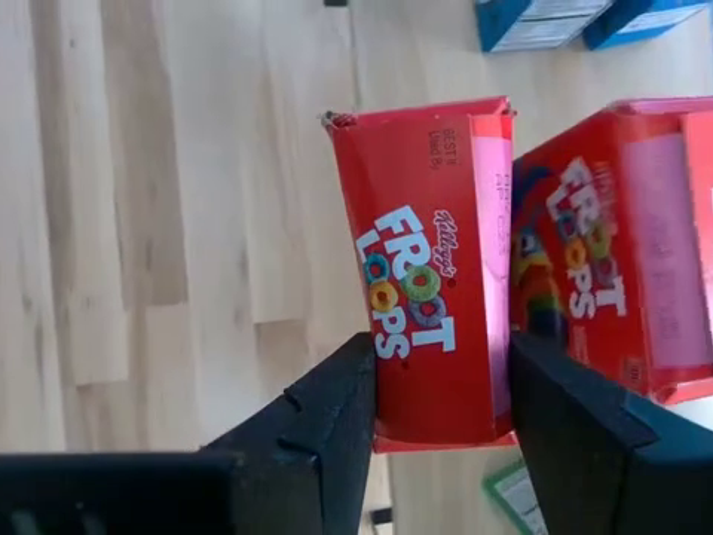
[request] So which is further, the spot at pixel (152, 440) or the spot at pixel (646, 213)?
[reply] the spot at pixel (152, 440)
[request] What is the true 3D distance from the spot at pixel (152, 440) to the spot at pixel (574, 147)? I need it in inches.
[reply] about 13.6 inches
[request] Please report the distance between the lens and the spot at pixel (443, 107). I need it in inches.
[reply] about 3.6 inches
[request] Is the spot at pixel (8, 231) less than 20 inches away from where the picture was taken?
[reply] yes
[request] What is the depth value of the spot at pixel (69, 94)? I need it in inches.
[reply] about 14.0 inches
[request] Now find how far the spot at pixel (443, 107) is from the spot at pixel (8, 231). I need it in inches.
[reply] about 14.2 inches
